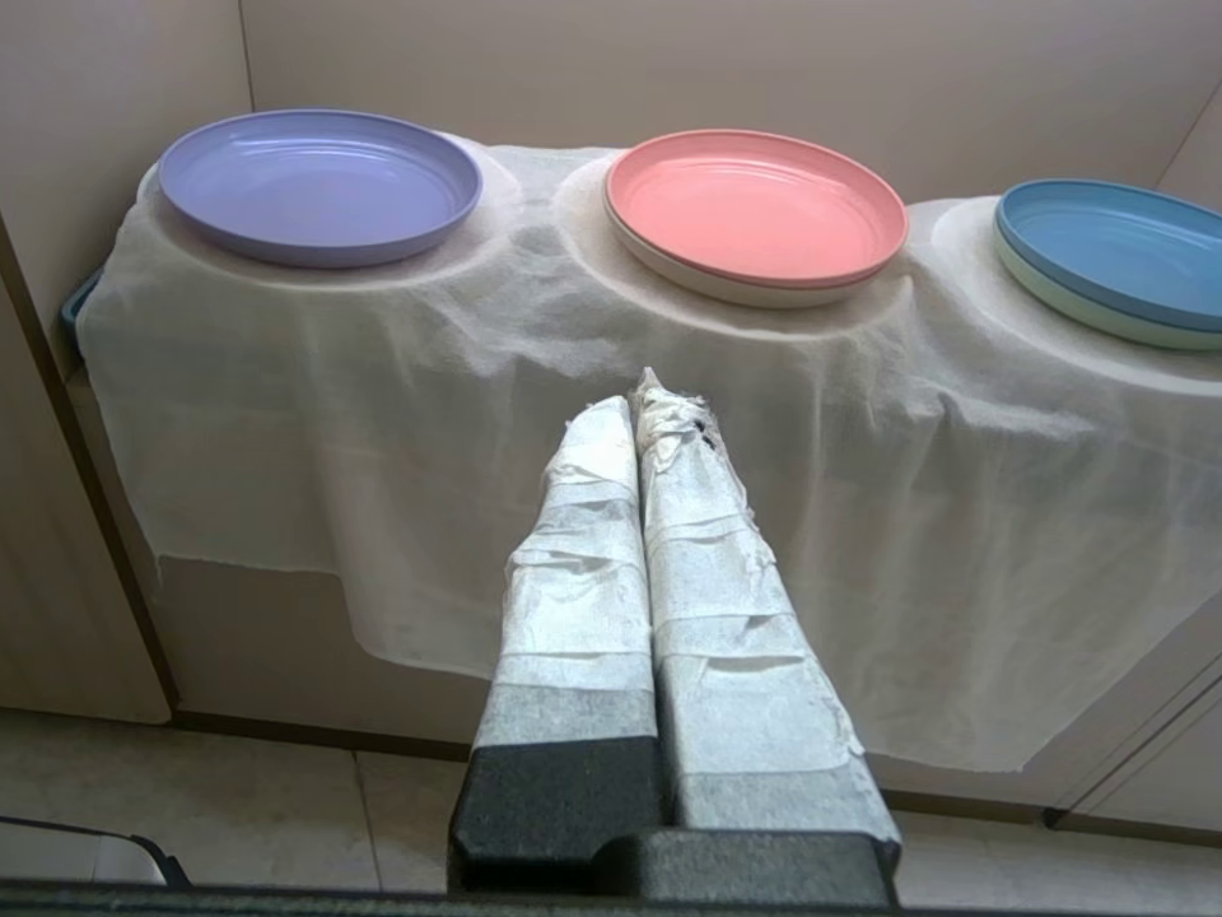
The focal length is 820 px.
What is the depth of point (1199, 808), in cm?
77.5
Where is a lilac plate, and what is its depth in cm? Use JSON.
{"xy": [321, 186], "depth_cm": 54.5}
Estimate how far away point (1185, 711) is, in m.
0.672
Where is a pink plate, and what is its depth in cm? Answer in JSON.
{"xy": [755, 205], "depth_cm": 56.7}
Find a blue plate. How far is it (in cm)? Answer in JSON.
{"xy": [1156, 252], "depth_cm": 58.4}
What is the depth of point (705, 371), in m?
0.475
